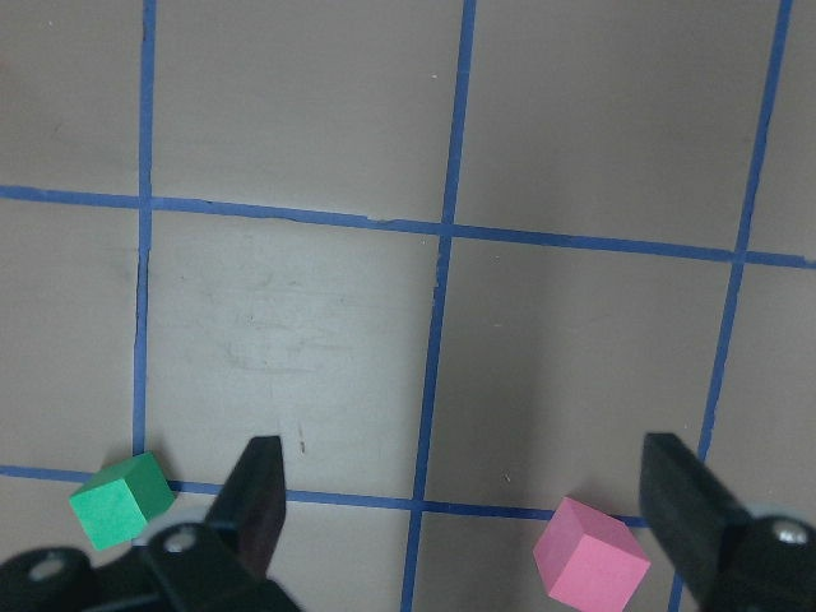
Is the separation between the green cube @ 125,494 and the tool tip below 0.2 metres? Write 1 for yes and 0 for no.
0
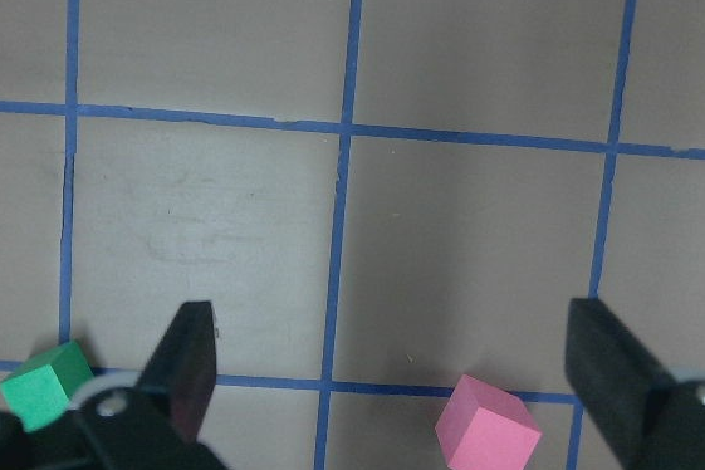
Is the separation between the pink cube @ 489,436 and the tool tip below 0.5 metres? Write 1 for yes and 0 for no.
1
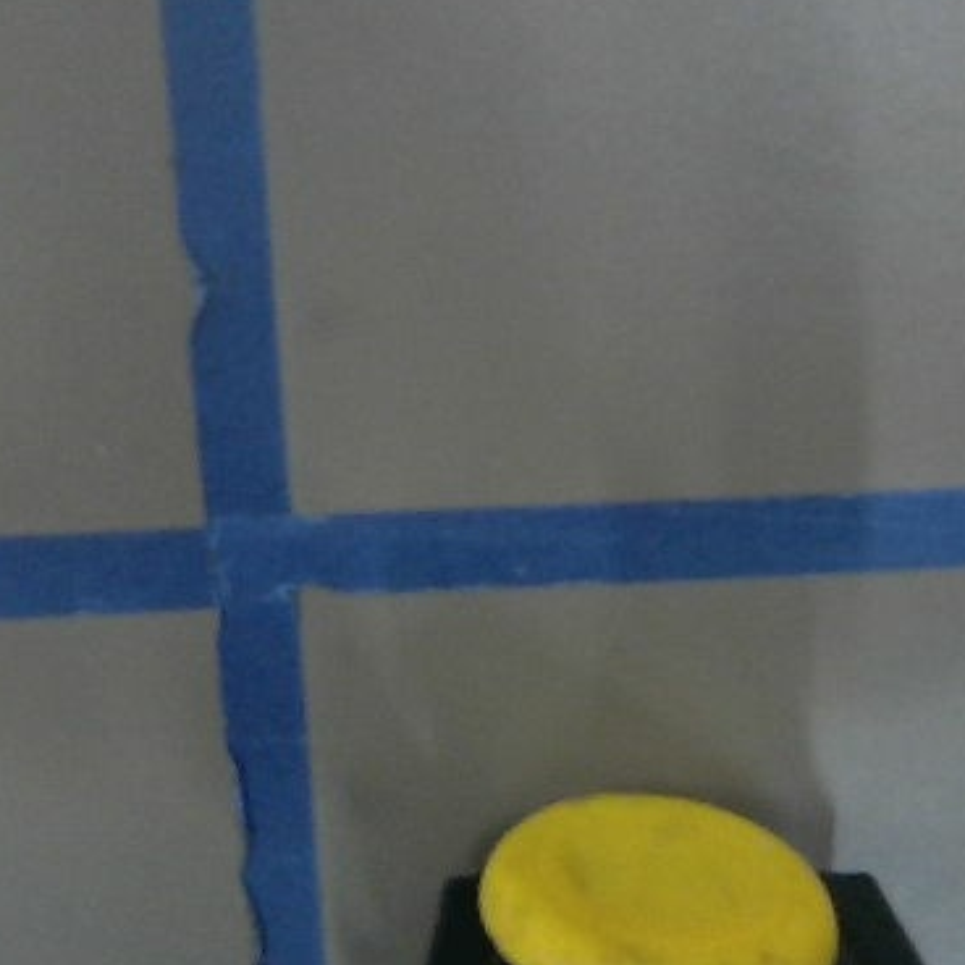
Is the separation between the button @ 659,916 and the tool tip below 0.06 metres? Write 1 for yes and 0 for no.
1
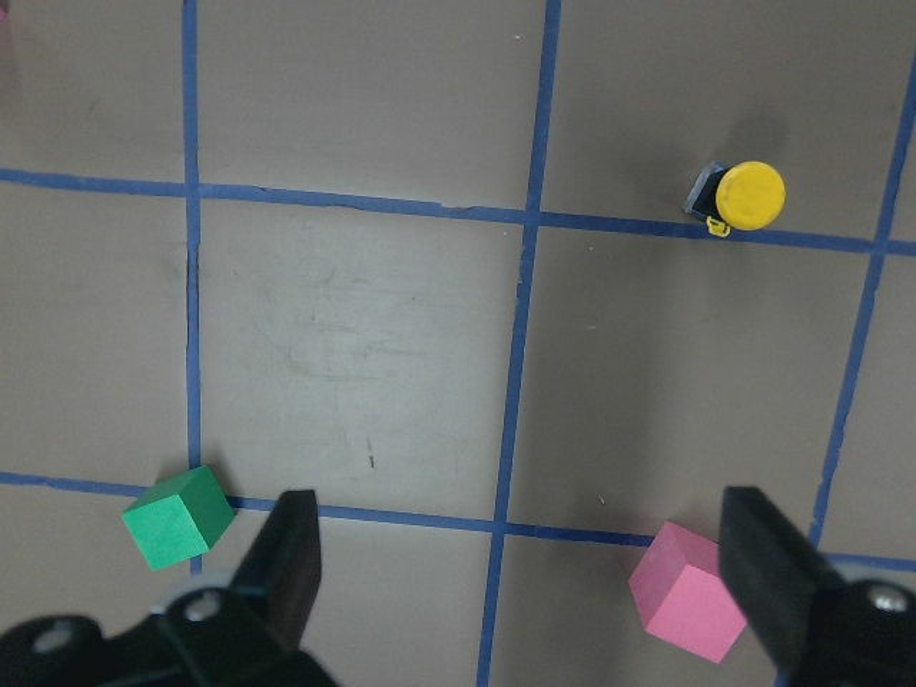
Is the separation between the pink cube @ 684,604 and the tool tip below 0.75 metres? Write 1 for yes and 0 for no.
1
